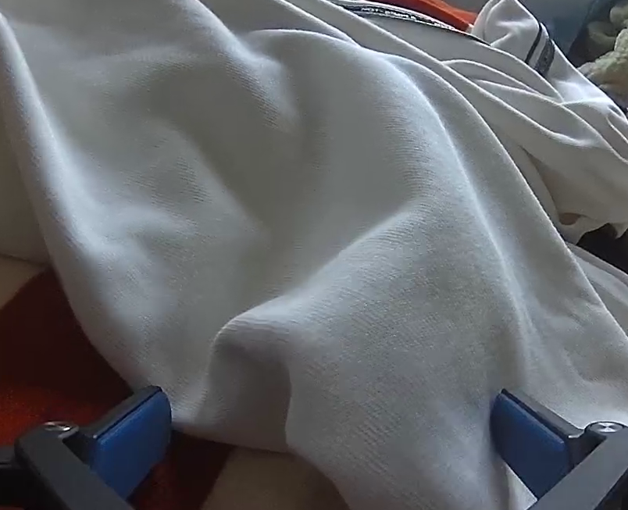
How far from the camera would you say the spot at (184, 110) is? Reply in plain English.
The picture puts the spot at (184, 110) at a depth of 21.2 cm.

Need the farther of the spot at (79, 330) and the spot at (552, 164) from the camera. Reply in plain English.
Between the spot at (79, 330) and the spot at (552, 164), the one lying at greater depth is the spot at (552, 164).

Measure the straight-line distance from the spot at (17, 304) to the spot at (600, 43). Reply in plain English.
As the crow flies, the spot at (17, 304) to the spot at (600, 43) is 158.2 cm.

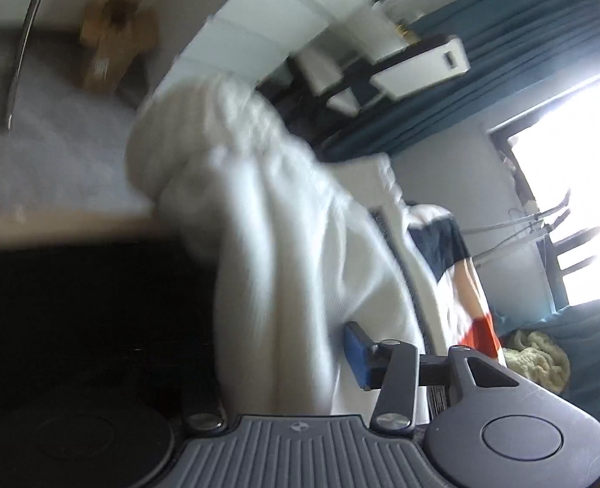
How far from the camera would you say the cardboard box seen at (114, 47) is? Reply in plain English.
The picture puts the cardboard box seen at (114, 47) at a depth of 78.2 cm.

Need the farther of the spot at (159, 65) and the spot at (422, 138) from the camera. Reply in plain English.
Between the spot at (159, 65) and the spot at (422, 138), the one lying at greater depth is the spot at (422, 138).

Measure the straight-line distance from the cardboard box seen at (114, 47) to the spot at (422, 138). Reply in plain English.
As the crow flies, the cardboard box seen at (114, 47) to the spot at (422, 138) is 168.0 cm.

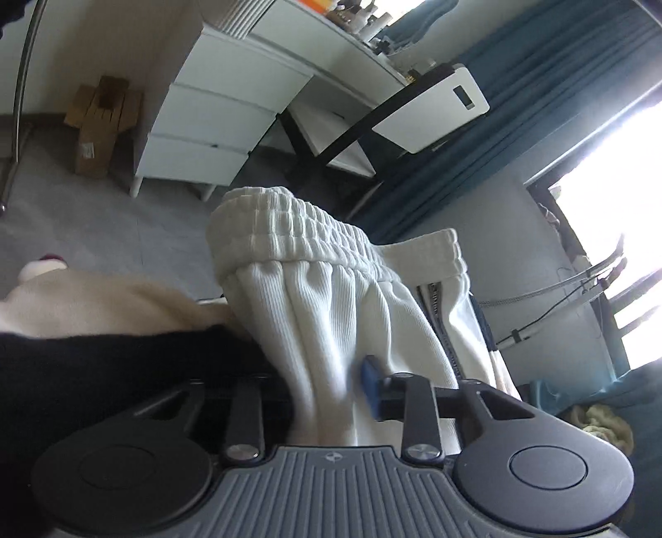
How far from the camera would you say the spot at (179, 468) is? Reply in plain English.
The picture puts the spot at (179, 468) at a depth of 5.1 cm.

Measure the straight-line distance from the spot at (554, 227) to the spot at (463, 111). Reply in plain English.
As the crow flies, the spot at (554, 227) to the spot at (463, 111) is 82.8 cm.

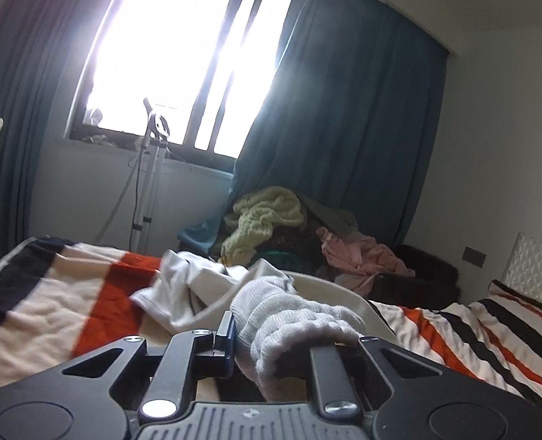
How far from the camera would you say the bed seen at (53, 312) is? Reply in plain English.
The picture puts the bed seen at (53, 312) at a depth of 38.0 cm.

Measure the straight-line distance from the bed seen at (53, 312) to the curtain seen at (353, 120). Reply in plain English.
As the crow flies, the bed seen at (53, 312) to the curtain seen at (353, 120) is 196.2 cm.

